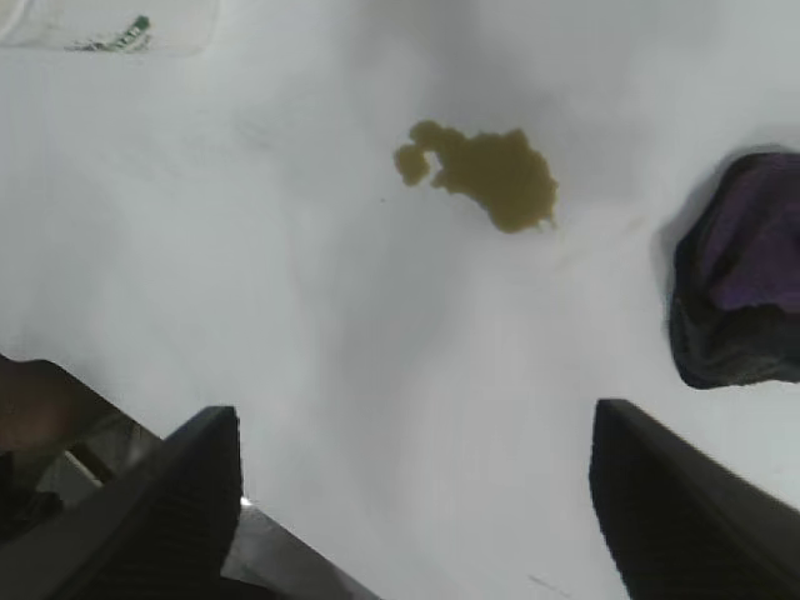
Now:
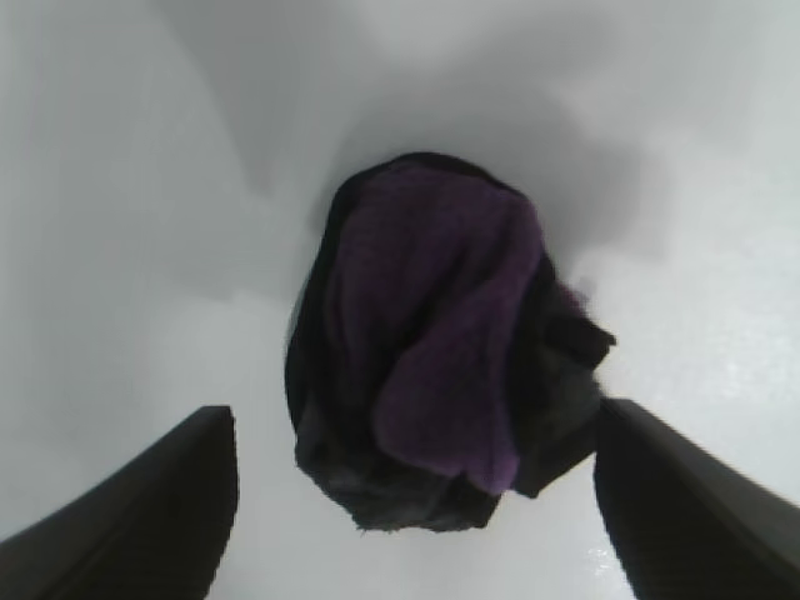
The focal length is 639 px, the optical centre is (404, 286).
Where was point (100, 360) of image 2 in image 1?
[350, 189]
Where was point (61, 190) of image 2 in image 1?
[333, 87]
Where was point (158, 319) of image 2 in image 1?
[382, 155]
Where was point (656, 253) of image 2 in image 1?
[673, 44]
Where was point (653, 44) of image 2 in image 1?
out of view
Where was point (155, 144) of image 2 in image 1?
[383, 48]
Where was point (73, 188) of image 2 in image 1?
[339, 84]
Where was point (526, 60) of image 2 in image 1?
out of view
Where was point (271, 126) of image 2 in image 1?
[444, 21]
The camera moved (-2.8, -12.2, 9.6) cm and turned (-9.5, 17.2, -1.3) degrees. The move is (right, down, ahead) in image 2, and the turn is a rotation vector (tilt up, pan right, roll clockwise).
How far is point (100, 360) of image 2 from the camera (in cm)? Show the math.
Match in image 1: (350, 189)
Lens distortion: small
With the camera's turn undone = (350, 189) rotated by (9.5, -17.2, 1.3) degrees = (142, 60)
Disparity in y = 60 - 360 = -300 px
Pixels from centre = 60 - 286 = -226 px
Depth = (focal length * move down - pixels from centre * move ahead) / disparity = (639 * (-12.2) - (-226) * 9.6) / (-300) = (-7795.8 - (-2169.6)) / (-300) = -5626.2 / (-300) = 18.8 cm
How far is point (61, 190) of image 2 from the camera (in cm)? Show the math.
Match in image 1: (333, 87)
Lens distortion: small
With the camera's turn undone = (333, 87) rotated by (9.5, -17.2, 1.3) degrees = (118, -66)
Disparity in y = -66 - 190 = -256 px
Pixels from centre = -66 - 286 = -352 px
Depth = (focal length * move down - pixels from centre * move ahead) / disparity = (639 * (-12.2) - (-352) * 9.6) / (-256) = (-7795.8 - (-3379.2)) / (-256) = -4416.6 / (-256) = 17.3 cm
